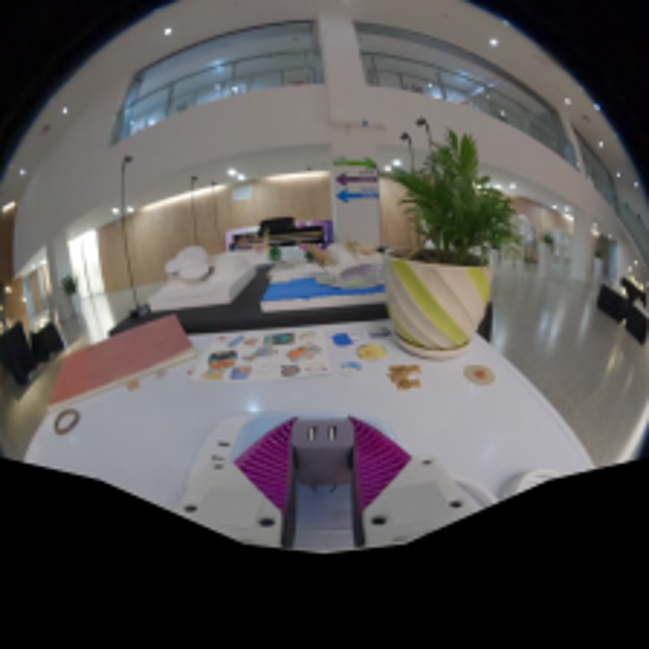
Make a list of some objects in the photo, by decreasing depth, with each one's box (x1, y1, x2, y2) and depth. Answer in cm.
- directional sign: [336, 188, 380, 203]; 322.4 cm
- black chair: [478, 301, 493, 342]; 67.3 cm
- blue sticker: [333, 333, 353, 348]; 45.3 cm
- sticker sheet: [191, 327, 330, 382]; 41.9 cm
- yellow sticker: [356, 345, 388, 362]; 41.1 cm
- round beige sticker: [464, 365, 495, 385]; 31.8 cm
- potted green plant: [382, 130, 522, 359]; 30.4 cm

